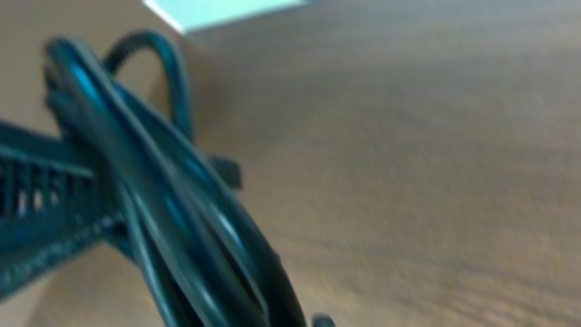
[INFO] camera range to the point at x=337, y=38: 68.1 centimetres.
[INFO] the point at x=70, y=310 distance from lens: 79.9 centimetres.
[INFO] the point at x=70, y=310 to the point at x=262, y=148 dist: 44.6 centimetres.
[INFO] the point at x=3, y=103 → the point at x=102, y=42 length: 21.5 centimetres.
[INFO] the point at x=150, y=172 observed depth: 8.2 centimetres.
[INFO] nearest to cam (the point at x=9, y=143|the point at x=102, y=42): The point at x=9, y=143.
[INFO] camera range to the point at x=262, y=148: 66.9 centimetres.
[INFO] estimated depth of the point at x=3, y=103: 83.0 centimetres.
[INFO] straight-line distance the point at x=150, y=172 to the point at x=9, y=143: 8.7 centimetres.
